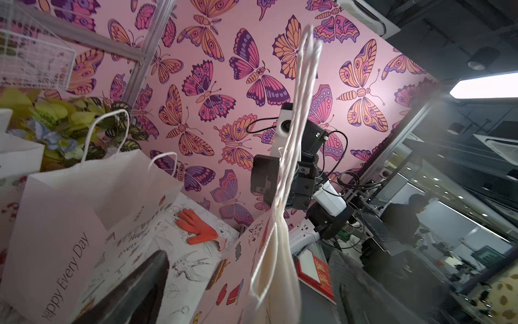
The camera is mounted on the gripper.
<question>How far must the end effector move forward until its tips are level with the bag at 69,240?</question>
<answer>136mm in the pointing direction.</answer>
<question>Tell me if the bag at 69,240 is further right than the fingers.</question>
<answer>No</answer>
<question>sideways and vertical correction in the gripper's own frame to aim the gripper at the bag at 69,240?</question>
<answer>Move the gripper 281mm to the left and 145mm down.</answer>
